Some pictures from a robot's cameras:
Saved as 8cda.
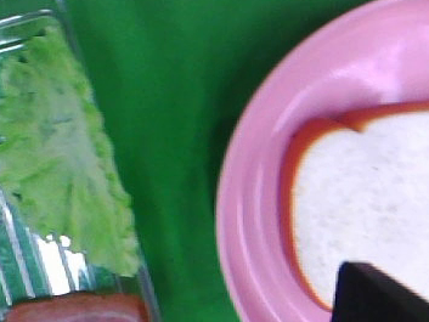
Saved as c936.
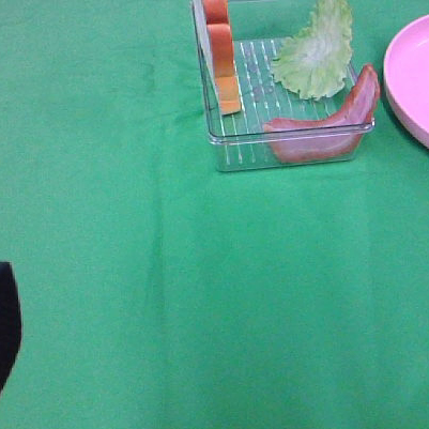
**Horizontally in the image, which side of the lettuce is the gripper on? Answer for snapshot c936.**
Left.

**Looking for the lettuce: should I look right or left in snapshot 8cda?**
Left.

